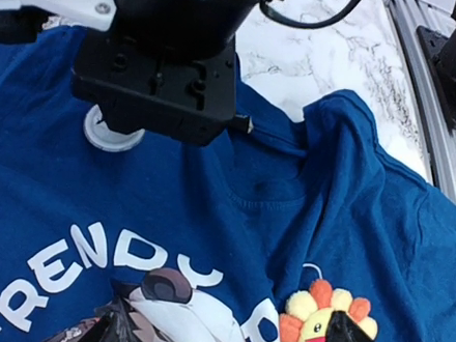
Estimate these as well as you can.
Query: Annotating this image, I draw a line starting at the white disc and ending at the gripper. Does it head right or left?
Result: right
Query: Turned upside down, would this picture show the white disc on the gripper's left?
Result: no
